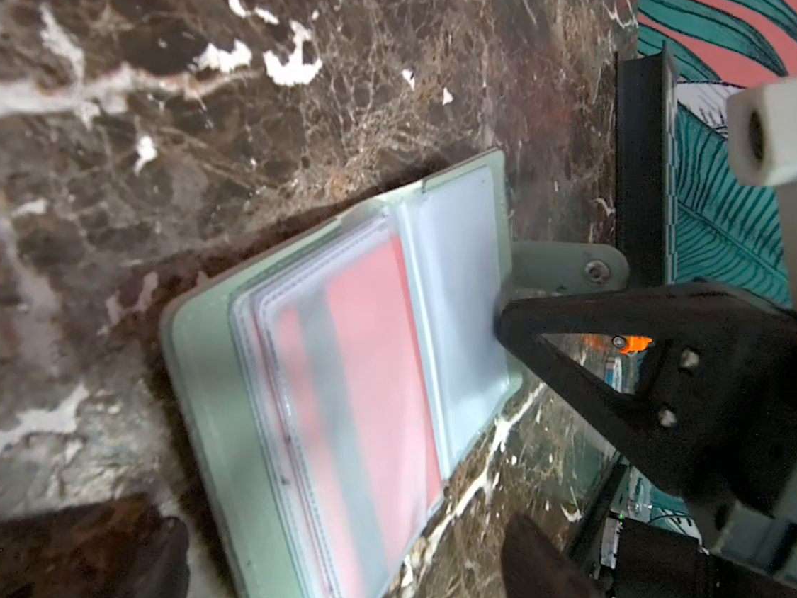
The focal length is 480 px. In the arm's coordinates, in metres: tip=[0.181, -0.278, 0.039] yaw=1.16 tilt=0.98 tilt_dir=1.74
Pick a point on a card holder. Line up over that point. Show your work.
Card holder: at (210, 417)
Spot straight below the gripper: (270, 515)
Error right in the image ≈ -0.016 m
Error up in the image ≈ 0.024 m
Image right, in the arm's axes = (cos(yaw), sin(yaw)) = (cos(1.16), sin(1.16)) = (0.399, 0.917)
Image up, in the arm's axes = (-sin(yaw), cos(yaw)) = (-0.917, 0.399)
Move = error right * image right + error up * image up = -0.016 * (0.399, 0.917) + 0.024 * (-0.917, 0.399) = (-0.028, -0.005) m
New position = tip + move = (0.181, -0.278) + (-0.028, -0.005) = (0.153, -0.283) m
Distance to move = sqrt((-0.028)^2 + (-0.005)^2) = 0.028 m
Lined up before the move (within 0.02 m)? 0.028 >= 0.02, so no
